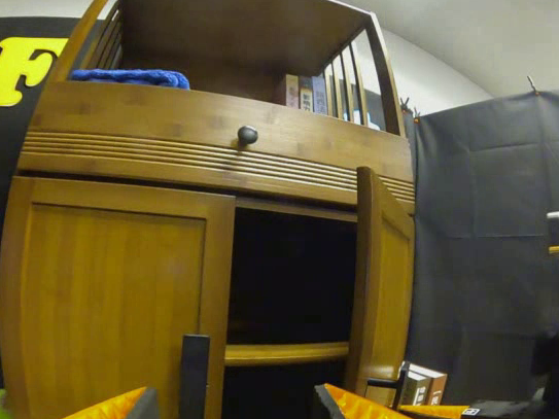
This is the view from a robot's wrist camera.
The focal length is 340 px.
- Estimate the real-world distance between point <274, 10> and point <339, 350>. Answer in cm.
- around 84.4 centimetres
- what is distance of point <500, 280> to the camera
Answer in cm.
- around 96.2 centimetres
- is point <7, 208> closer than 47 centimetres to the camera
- yes
